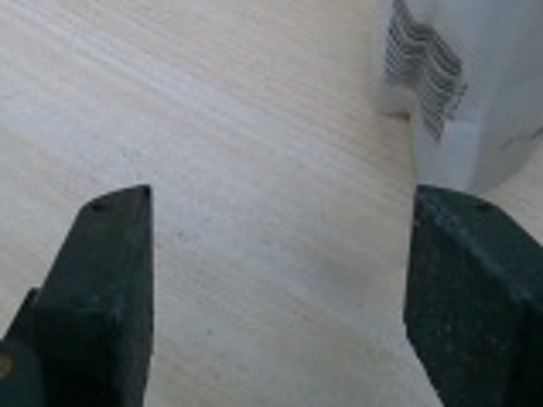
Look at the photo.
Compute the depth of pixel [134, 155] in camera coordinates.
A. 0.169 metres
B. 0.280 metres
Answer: A. 0.169 metres
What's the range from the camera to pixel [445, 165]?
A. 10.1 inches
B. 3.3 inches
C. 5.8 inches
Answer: C. 5.8 inches
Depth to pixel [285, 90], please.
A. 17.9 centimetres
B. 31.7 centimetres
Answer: A. 17.9 centimetres
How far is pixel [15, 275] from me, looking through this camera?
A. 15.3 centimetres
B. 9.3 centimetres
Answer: A. 15.3 centimetres
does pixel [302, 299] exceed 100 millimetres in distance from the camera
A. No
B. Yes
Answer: B. Yes
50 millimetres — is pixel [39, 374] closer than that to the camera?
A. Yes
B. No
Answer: B. No
